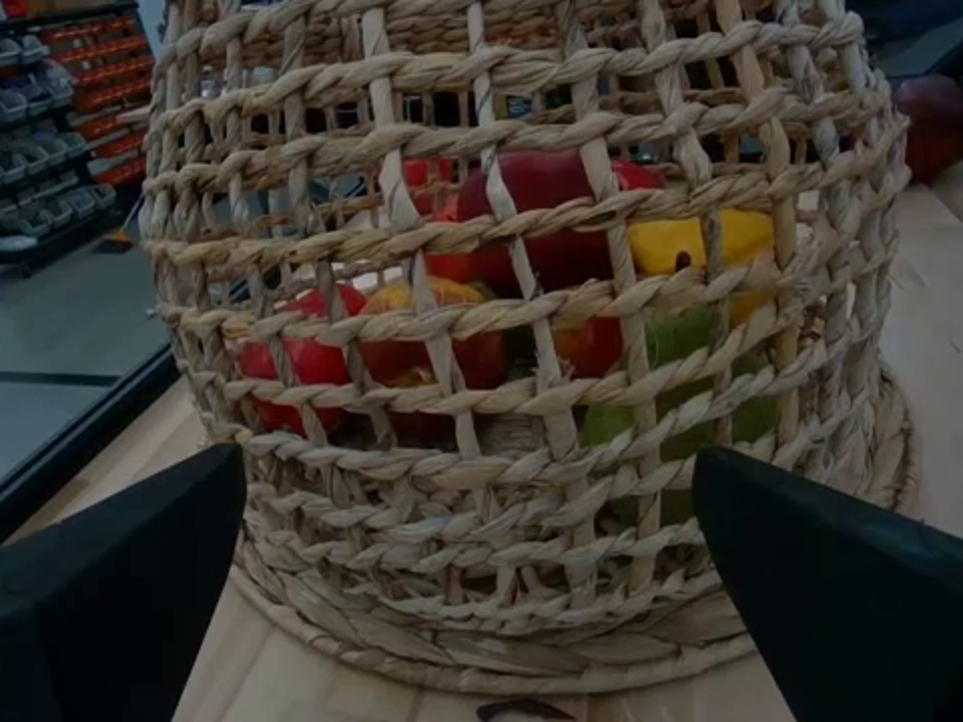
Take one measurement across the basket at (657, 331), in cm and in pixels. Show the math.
Physical size: about 24.6 cm
Edge pixels: (175, 347), (875, 347)
Size in pixels = 875 - 175 = 700 px
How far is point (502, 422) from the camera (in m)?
0.192
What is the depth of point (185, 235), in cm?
22.0
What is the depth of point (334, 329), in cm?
18.6
